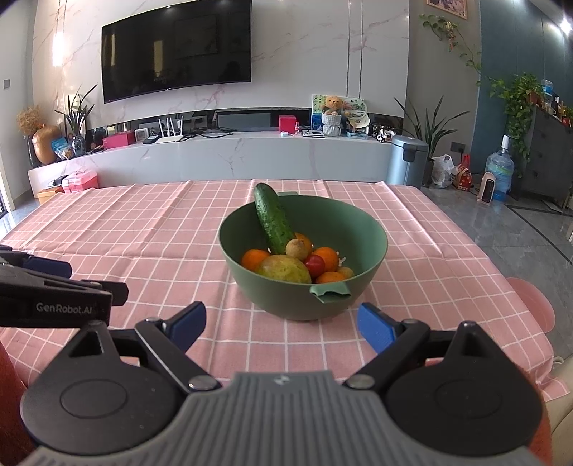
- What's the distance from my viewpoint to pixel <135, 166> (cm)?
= 170.5
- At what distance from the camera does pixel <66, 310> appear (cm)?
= 10.3
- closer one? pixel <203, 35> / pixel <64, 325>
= pixel <64, 325>
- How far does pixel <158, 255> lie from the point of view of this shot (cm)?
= 38.6
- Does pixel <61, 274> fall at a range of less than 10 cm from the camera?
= No.
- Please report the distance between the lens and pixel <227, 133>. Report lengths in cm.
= 177.4
